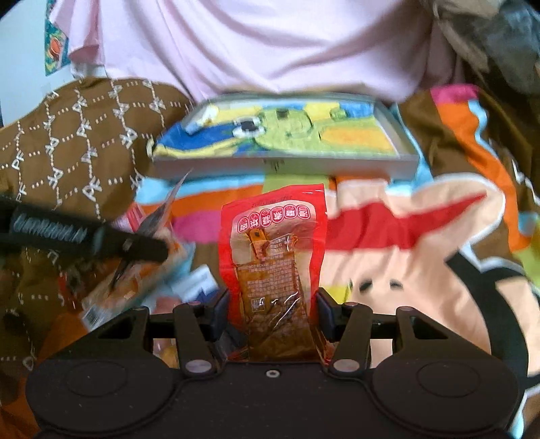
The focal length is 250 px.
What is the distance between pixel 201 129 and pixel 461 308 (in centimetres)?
45.8

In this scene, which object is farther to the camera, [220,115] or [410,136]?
[220,115]

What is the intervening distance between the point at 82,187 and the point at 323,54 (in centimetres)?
47.9

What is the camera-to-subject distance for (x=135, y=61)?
1.336ft

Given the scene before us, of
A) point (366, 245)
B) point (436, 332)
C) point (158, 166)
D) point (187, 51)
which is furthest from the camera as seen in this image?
point (187, 51)

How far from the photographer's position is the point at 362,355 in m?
0.06

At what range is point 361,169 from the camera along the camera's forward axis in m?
0.28

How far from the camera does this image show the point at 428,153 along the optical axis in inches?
11.17

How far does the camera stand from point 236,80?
0.43m

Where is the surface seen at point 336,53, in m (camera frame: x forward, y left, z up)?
(0.398, -0.127, 0.357)

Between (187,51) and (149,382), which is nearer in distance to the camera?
(149,382)

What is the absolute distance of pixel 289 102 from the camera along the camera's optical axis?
1.482ft

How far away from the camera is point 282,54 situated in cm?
40.5

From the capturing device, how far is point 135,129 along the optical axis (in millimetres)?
334

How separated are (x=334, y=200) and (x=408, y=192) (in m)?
0.10

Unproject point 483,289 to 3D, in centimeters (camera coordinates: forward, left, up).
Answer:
(14.5, -16.7, -4.5)

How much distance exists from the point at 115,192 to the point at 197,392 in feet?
1.11

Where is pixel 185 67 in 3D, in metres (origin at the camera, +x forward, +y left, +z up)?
(0.416, 0.181, 0.341)

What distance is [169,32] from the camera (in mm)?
366

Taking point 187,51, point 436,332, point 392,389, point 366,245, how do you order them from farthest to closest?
1. point 187,51
2. point 366,245
3. point 436,332
4. point 392,389

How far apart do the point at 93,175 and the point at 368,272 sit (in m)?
0.37

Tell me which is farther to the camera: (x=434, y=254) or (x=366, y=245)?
(x=366, y=245)

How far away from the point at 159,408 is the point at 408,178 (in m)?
0.33
